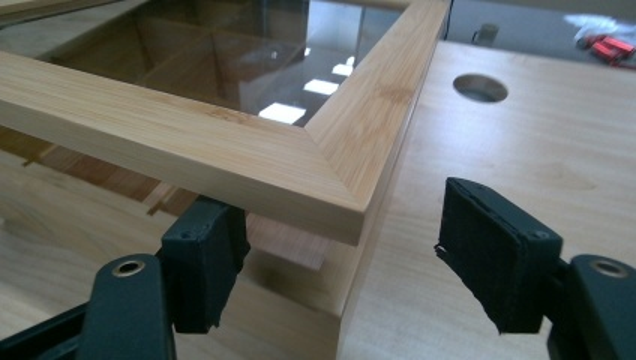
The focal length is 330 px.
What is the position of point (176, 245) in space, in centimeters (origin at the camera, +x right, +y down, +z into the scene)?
(-2.9, 1.3, 6.6)

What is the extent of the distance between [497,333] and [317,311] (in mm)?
124

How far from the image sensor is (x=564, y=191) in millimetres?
223

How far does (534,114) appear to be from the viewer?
0.280 metres

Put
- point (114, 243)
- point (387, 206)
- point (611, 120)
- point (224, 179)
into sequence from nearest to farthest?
point (224, 179) < point (114, 243) < point (387, 206) < point (611, 120)

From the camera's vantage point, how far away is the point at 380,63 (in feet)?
0.495

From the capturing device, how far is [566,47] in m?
1.722

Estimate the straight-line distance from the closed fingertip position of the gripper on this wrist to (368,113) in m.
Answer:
0.030

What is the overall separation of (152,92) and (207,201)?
49 millimetres

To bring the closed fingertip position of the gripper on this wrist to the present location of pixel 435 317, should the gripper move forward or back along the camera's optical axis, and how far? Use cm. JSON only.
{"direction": "forward", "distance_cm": 5.7}

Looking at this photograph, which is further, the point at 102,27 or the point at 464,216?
the point at 102,27

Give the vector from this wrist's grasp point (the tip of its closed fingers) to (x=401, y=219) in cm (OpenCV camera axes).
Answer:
(4.5, 1.9, 9.7)

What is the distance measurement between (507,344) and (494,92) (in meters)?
0.239

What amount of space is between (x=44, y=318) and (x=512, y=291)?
0.711 ft

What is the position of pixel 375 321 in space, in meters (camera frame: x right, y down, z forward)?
(0.030, 0.073, 0.168)

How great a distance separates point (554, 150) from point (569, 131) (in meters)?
0.032

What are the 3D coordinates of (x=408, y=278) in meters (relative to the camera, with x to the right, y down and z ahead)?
(0.051, 0.056, 0.183)

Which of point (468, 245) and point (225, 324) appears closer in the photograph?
point (468, 245)

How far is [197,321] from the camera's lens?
0.230ft

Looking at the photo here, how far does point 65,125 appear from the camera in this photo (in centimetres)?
9.1

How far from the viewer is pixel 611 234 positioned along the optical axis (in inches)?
7.90

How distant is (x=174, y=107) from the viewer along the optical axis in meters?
0.097

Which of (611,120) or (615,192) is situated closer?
(615,192)

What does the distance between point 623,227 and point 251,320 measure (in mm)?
232

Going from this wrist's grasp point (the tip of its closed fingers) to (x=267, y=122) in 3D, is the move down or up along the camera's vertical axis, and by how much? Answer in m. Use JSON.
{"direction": "up", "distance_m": 0.023}

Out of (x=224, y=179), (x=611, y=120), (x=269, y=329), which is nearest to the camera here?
(x=224, y=179)

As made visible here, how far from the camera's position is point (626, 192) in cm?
22.2
